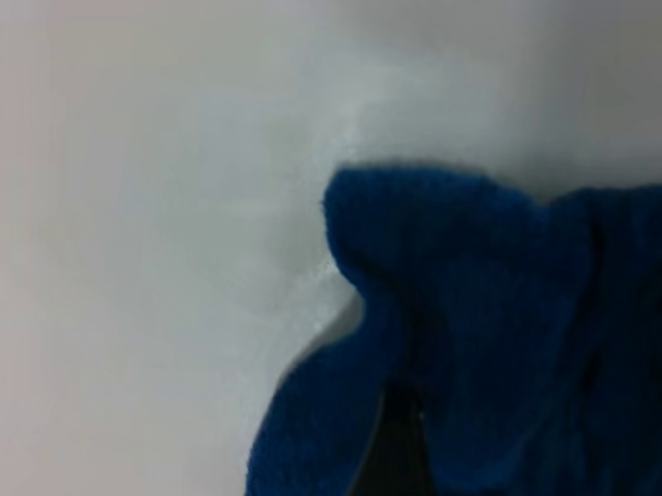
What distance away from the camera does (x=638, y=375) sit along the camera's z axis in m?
0.133

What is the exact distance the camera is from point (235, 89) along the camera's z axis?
0.134 meters

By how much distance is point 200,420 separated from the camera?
6.21 inches

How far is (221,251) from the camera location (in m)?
0.144

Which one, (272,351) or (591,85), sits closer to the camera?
(591,85)

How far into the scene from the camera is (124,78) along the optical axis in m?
0.135

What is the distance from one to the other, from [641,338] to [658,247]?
20 mm

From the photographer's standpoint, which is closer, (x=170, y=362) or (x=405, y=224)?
(x=405, y=224)

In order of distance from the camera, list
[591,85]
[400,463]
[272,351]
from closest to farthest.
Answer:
[400,463], [591,85], [272,351]

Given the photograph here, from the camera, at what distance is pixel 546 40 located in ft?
0.413

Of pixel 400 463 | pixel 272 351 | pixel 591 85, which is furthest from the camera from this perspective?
pixel 272 351

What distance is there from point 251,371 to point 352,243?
42 millimetres

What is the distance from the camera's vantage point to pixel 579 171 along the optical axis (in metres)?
0.132

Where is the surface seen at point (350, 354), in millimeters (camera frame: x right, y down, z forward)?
(5, 23, 140)

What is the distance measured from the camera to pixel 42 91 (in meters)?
0.137

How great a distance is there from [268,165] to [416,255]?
3.8 centimetres

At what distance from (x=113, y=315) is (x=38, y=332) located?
2.0 centimetres

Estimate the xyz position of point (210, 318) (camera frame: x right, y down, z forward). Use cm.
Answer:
(-2.7, 1.6, 14.9)

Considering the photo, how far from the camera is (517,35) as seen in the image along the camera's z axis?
4.97 inches

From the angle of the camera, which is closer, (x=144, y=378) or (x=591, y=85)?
(x=591, y=85)

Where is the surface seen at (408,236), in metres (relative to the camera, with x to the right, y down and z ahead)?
(0.018, -0.004, 0.133)

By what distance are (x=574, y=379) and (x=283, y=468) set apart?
0.067 m

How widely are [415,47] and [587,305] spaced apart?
2.51 inches
